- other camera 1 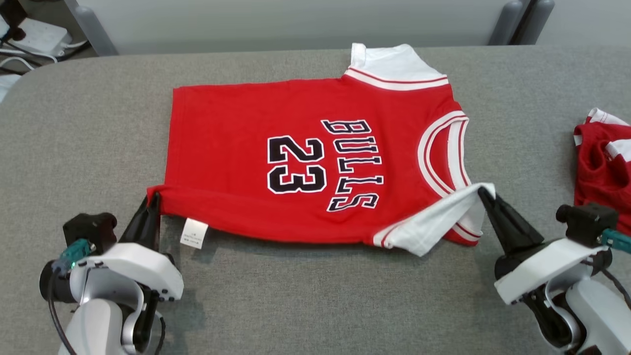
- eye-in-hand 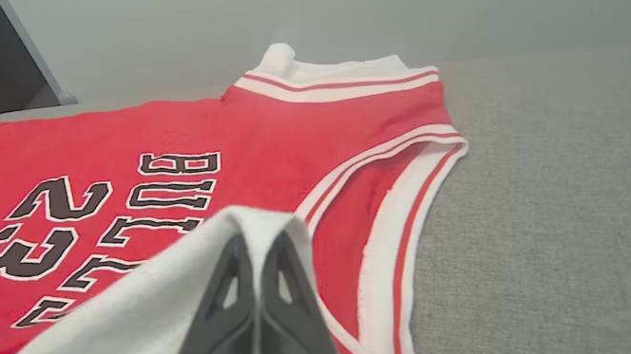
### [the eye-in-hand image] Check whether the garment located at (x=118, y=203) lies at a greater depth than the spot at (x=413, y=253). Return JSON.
{"answer": true}

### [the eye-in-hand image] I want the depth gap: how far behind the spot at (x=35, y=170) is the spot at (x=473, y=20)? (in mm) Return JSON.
{"answer_mm": 248}

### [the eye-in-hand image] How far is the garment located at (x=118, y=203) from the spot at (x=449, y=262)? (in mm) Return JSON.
{"answer_mm": 197}

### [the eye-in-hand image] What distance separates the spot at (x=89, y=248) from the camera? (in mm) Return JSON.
{"answer_mm": 256}

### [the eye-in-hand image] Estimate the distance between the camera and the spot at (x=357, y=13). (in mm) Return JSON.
{"answer_mm": 615}

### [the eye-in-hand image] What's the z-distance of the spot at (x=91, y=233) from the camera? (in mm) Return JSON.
{"answer_mm": 267}

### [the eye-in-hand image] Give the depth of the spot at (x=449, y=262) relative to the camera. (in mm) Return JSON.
{"answer_mm": 209}

